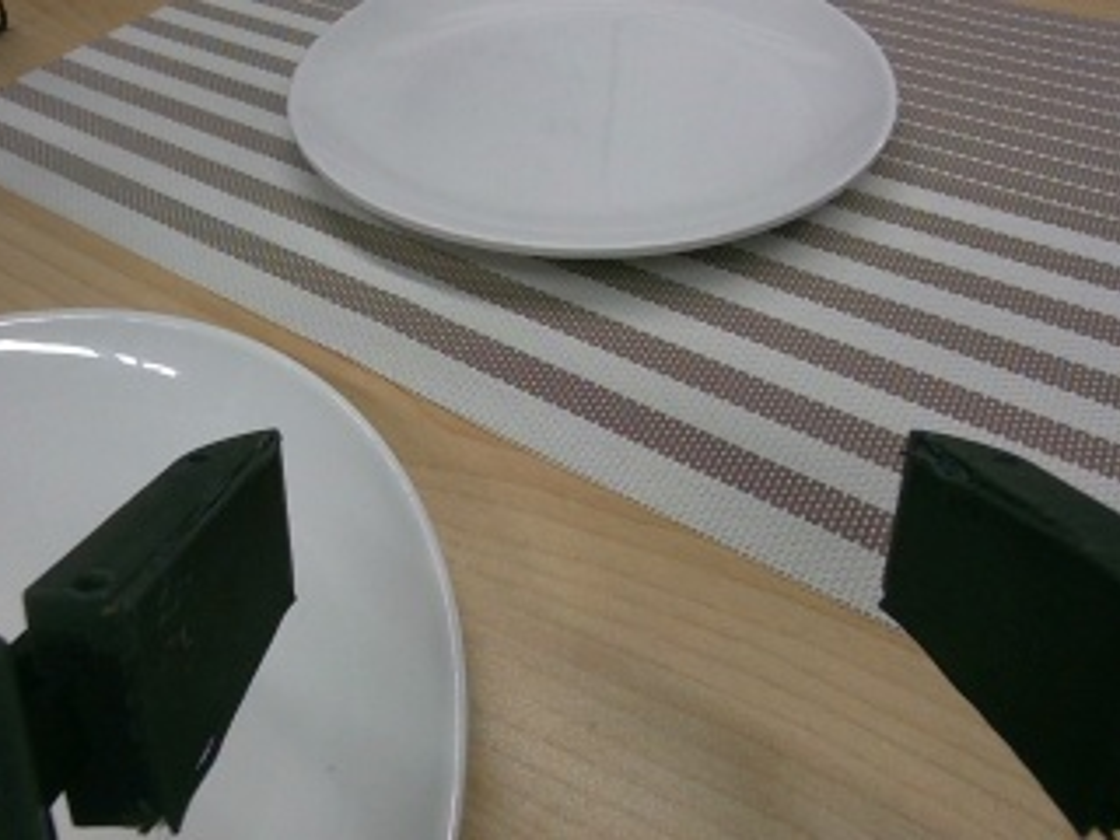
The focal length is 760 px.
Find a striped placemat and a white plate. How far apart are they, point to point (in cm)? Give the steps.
Striped placemat: pixel (1013, 302), depth: about 20.5 cm
White plate: pixel (537, 127), depth: about 26.3 cm
Offset across the image: about 14.6 cm
Depth offset = 26.3 - 20.5 = 5.8 cm
Distance = sqrt(offset across the image^2 + depth offset^2) = sqrt(14.6^2 + 5.8^2) = 15.7 cm
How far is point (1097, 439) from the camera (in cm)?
17.6
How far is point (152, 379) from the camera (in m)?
0.175
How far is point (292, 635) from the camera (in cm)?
14.5
